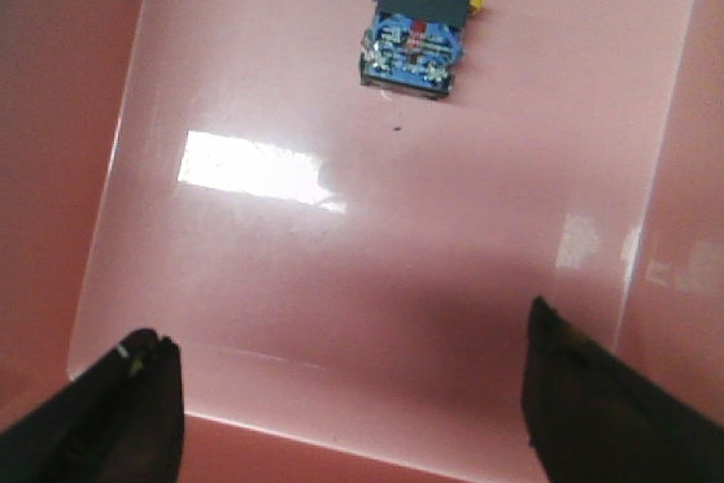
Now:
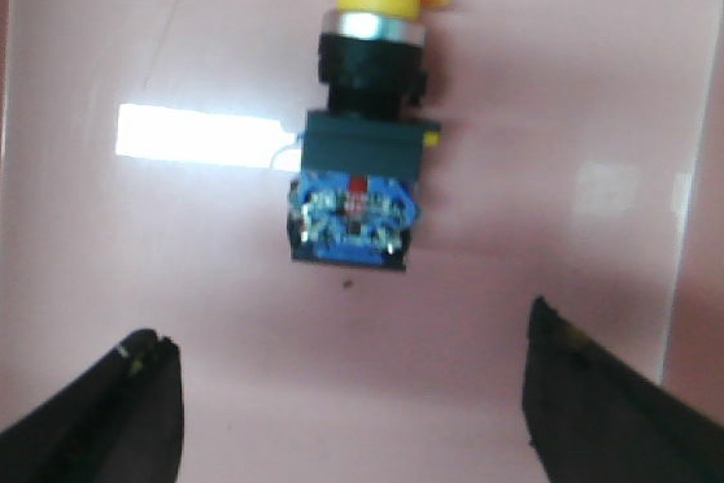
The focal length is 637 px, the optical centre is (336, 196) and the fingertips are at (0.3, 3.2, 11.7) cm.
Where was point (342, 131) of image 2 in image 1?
out of view
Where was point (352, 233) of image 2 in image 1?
[410, 62]
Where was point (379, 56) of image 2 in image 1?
out of view
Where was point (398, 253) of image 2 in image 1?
[445, 81]
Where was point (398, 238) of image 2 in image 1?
[445, 70]
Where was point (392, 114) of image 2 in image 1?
out of view
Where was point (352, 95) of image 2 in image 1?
out of view
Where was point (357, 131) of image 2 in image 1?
out of view
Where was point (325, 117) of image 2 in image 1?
out of view
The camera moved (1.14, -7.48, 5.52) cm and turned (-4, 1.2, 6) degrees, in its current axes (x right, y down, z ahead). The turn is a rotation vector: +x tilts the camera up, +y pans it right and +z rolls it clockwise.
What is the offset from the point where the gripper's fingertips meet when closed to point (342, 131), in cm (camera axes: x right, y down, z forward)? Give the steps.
Match in image 1: out of view, so can't triangulate
Depth by eye ≈ 16.5 cm
Right of the camera = (x − centre x) × depth ÷ focal length = (342 − 336) × 16.5 ÷ 637 = 0.2 cm
Down from the camera = (y − centre y) × depth ÷ focal length = (131 − 196) × 16.5 ÷ 637 = -1.7 cm
Offset = (right, down, depth) − fingertips = (0.2, -1.7, 16.5) − (0.3, 3.2, 11.7) = (-0.1, -4.9, 4.8) cm
Would the fingertips close on that exact spot? no
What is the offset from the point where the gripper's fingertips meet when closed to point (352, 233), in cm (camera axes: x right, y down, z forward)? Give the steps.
Match in image 1: (410, 62)
Lens distortion: small
Corrected for the turn = (410, 62) rotated by (4, -1.2, -6) degrees = (381, 9)
Shift in y = 9 − 233 = -224 px
Pixels from centre = 9 − 196 = -187 px
Depth = (focal length × move down − pixels from centre × move ahead) ÷ shift = (637 × (-7.48) − (-187) × 5.52) ÷ (-224) = (-4764.76 − (-1032.24)) ÷ (-224) = -3732.52 ÷ (-224) = 16.7 cm
Right of the camera = (x − centre x) × depth ÷ focal length = (352 − 336) × 16.7 ÷ 637 = 0.4 cm
Down from the camera = (y − centre y) × depth ÷ focal length = (233 − 196) × 16.7 ÷ 637 = 1.0 cm
Offset = (right, down, depth) − fingertips = (0.4, 1.0, 16.7) − (0.3, 3.2, 11.7) = (0.1, -2.2, 5.0) cm
Would the fingertips close on that exact spot? no
